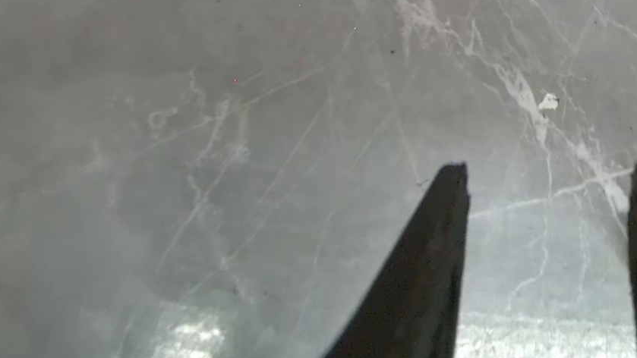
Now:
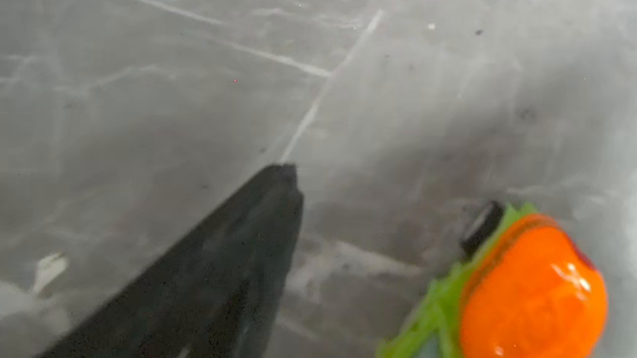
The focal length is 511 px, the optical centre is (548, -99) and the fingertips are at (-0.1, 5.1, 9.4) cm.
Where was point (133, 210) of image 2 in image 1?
[595, 107]
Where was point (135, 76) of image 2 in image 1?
[629, 35]
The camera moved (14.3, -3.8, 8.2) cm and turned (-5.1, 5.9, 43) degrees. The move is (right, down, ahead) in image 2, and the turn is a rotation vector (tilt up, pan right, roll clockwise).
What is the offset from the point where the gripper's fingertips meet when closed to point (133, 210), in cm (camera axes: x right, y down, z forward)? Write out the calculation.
In image 1: (595, 107)
Lens distortion: small
Corrected for the turn = (595, 107) rotated by (5.1, -5.9, -43) degrees = (653, -8)
Parallax in x = 653 - 133 = 520 px
Pixels from centre = 653 - 548 = 105 px
Depth = (focal length · move right - pixels from centre · move ahead) / parallax = (511 · 14.3 - 105 · 8.2) / 520 = (7307.3 - 861) / 520 = 6446.3 / 520 = 12.4 cm
Right of the camera ≈ -10.1 cm
Down from the camera ≈ 7.0 cm
From the fingertips = (right, down, depth) - fingertips = (-10.1, 7.0, 12.4) - (-0.1, 5.1, 9.4) = (-10.0, 1.9, 3.0) cm
Would closing now pinch that exact spot? no
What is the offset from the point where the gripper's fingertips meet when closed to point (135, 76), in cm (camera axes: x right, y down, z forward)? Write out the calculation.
In image 1: (629, 35)
Lens distortion: small
Corrected for the turn = (629, 35) rotated by (5.1, -5.9, -43) degrees = (631, -80)
Parallax in x = 631 - 135 = 496 px
Pixels from centre = 631 - 548 = 83 px
Depth = (focal length · move right - pixels from centre · move ahead) / parallax = (511 · 14.3 - 83 · 8.2) / 496 = (7307.3 - 680.6) / 496 = 6626.7 / 496 = 13.4 cm
Right of the camera ≈ -10.8 cm
Down from the camera ≈ 4.3 cm
From the fingertips = (right, down, depth) - fingertips = (-10.8, 4.3, 13.4) - (-0.1, 5.1, 9.4) = (-10.7, -0.8, 4.0) cm
Would closing now pinch that exact spot? no
